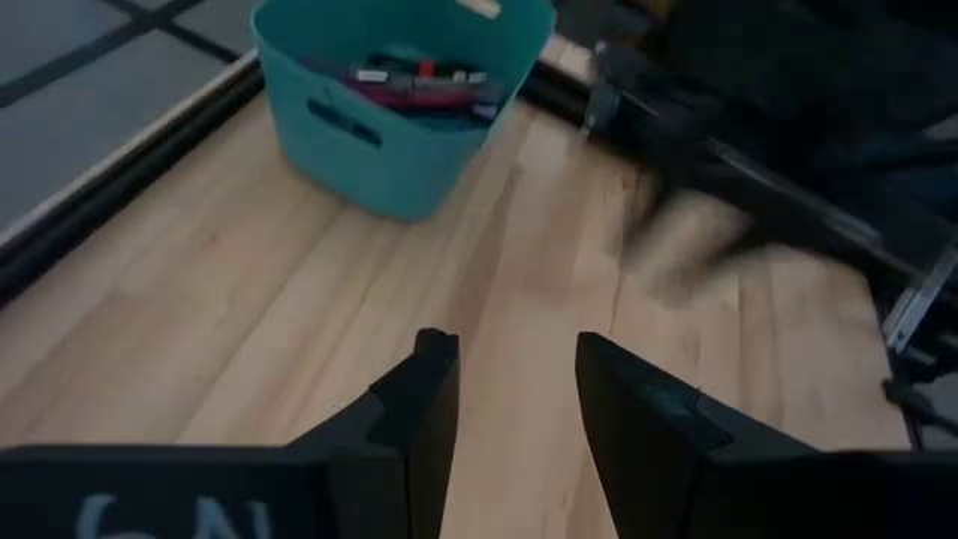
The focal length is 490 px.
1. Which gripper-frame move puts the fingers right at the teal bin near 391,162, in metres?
0.078 meters left, 0.011 meters up and 0.268 meters forward to get there.
